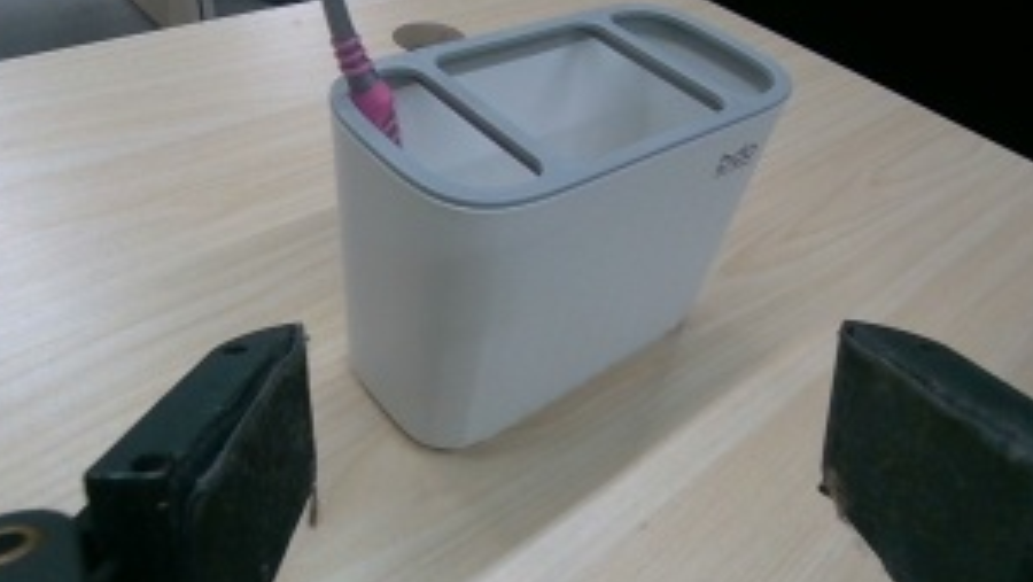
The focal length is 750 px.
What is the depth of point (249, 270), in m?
0.31
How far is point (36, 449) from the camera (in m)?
0.24
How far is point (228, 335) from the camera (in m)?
0.28
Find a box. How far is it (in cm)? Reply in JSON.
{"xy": [535, 218], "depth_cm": 19.1}
